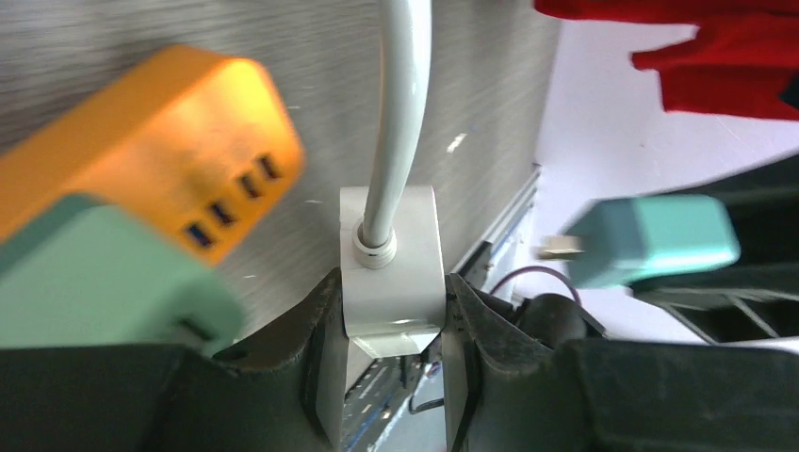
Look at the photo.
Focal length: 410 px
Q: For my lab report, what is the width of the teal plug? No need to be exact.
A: ~29 millimeters.
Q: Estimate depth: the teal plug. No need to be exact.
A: ~138 millimeters.
